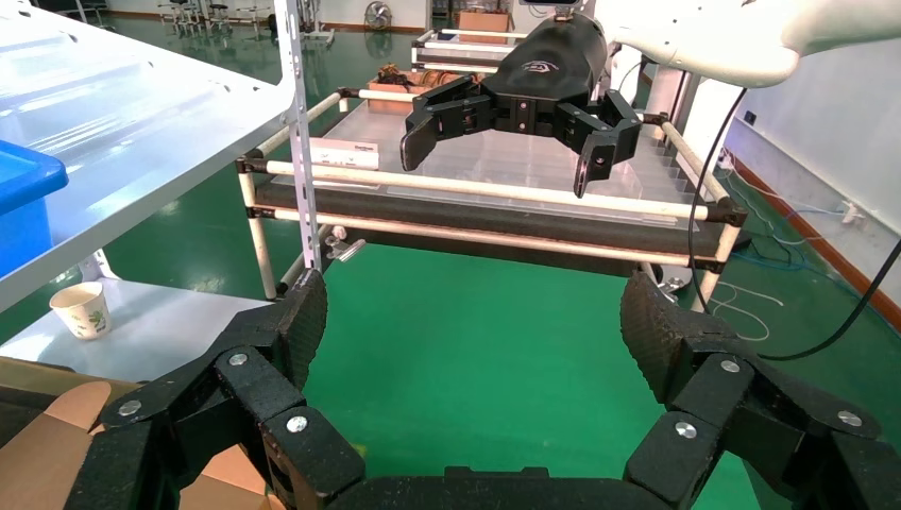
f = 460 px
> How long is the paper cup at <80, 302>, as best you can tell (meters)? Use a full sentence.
The actual length of the paper cup at <80, 302> is close to 0.094 meters.
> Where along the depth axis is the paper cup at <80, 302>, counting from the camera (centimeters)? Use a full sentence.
Measured from the camera, the paper cup at <80, 302> is 76.5 centimeters away.
